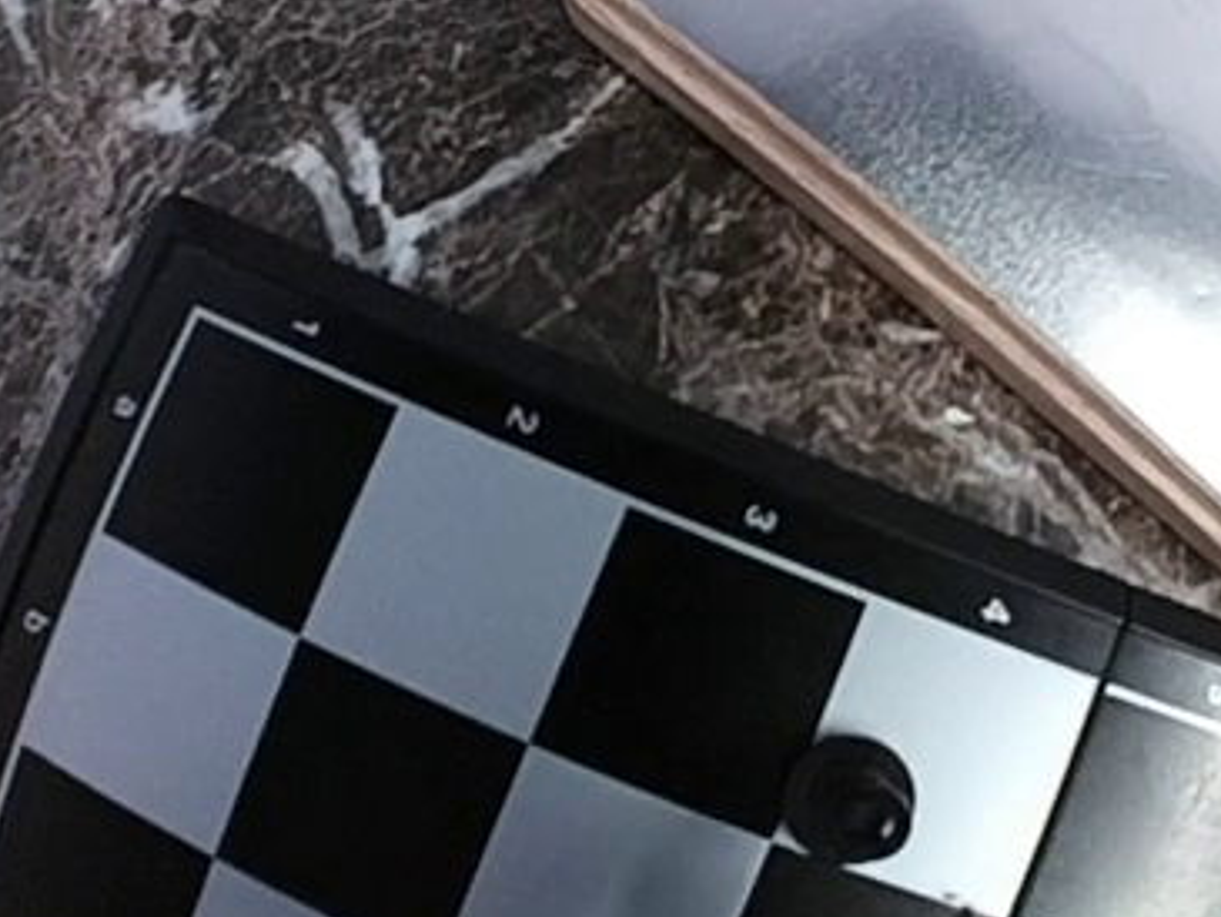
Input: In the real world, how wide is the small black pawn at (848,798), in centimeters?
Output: About 1.5 centimeters.
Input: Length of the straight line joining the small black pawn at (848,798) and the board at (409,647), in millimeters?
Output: About 56 millimeters apart.
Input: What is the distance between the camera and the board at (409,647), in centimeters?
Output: Somewhere near 13.4 centimeters.
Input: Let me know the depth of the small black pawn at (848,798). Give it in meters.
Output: It's roughly 0.131 meters from the lens.
